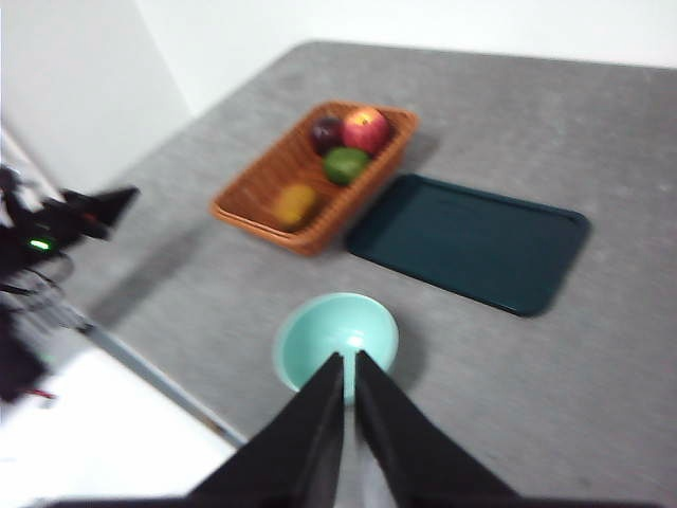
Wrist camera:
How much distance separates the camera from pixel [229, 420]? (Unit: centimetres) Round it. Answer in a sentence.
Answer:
The camera sees pixel [229, 420] at a depth of 50 centimetres.
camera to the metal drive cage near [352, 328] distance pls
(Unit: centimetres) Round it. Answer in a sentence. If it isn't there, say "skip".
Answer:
skip
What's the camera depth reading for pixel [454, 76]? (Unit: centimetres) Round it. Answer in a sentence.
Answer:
The range from the camera to pixel [454, 76] is 86 centimetres.
